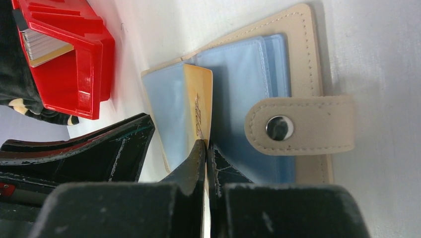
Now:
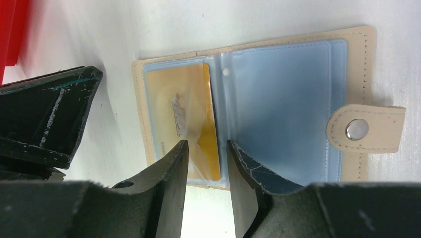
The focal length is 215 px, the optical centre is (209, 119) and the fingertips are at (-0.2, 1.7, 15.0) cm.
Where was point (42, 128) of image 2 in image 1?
[108, 175]
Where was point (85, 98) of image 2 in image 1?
[142, 144]
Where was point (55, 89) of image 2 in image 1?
[119, 139]
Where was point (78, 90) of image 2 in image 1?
[137, 138]
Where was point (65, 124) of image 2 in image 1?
[125, 170]
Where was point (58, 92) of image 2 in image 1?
[121, 142]
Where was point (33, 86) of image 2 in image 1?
[101, 141]
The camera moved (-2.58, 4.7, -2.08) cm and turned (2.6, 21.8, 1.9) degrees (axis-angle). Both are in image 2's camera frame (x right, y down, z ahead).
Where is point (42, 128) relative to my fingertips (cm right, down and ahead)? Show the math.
In image 1: (108, 175)
Lens distortion: small
Without the rotation = (108, 175) rotated by (-2.6, -21.8, -1.9) degrees = (-21, 212)
Parallax in y = 212 − 128 = 84 px
Pixels from centre = 212 − 119 = 93 px
Depth = (focal length × move down − pixels from centre × move ahead) / parallax = (215 × 4.7 − 93 × (-2.08)) / 84 = (1010.5 − (-193.44)) / 84 = 1203.94 / 84 = 14.3 cm
Right of the camera = (x − centre x) × depth / focal length = (42 − 209) × 14.3 / 215 = -11.1 cm
Down from the camera = (y − centre y) × depth / focal length = (128 − 119) × 14.3 / 215 = 0.6 cm
From the fingertips = (right, down, depth) − fingertips = (-11.1, 0.6, 14.3) − (-0.2, 1.7, 15.0) = (-10.9, -1.1, -0.7) cm
Between the fingers? no
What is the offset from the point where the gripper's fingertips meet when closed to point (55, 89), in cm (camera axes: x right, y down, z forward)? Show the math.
In image 1: (119, 139)
Lens distortion: small
Without the rotation = (119, 139) rotated by (-2.6, -21.8, -1.9) degrees = (-2, 162)
Parallax in y = 162 − 89 = 73 px
Pixels from centre = 162 − 119 = 43 px
Depth = (focal length × move down − pixels from centre × move ahead) / parallax = (215 × 4.7 − 43 × (-2.08)) / 73 = (1010.5 − (-89.44)) / 73 = 1099.94 / 73 = 15.1 cm
Right of the camera = (x − centre x) × depth / focal length = (55 − 209) × 15.1 / 215 = -10.8 cm
Down from the camera = (y − centre y) × depth / focal length = (89 − 119) × 15.1 / 215 = -2.1 cm
From the fingertips = (right, down, depth) − fingertips = (-10.8, -2.1, 15.1) − (-0.2, 1.7, 15.0) = (-10.6, -3.8, 0.1) cm
Between the fingers? no
